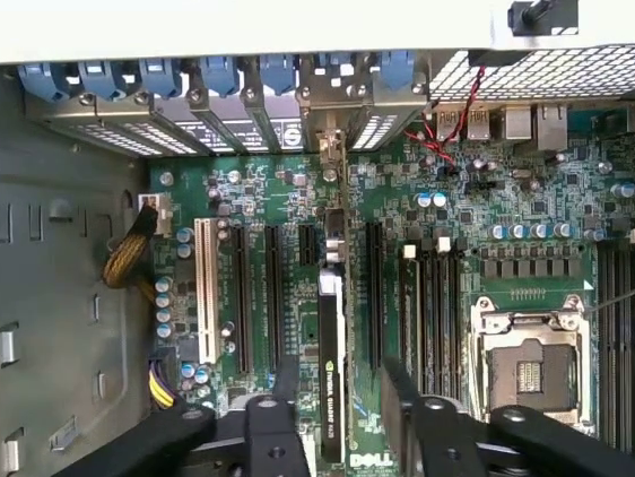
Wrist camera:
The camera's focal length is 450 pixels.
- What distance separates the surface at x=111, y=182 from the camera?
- 234 millimeters.
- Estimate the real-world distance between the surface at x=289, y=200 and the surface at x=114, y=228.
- 100 millimeters.
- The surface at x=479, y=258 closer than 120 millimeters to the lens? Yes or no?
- No.
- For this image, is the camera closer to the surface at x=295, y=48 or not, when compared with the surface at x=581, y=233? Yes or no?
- Yes.
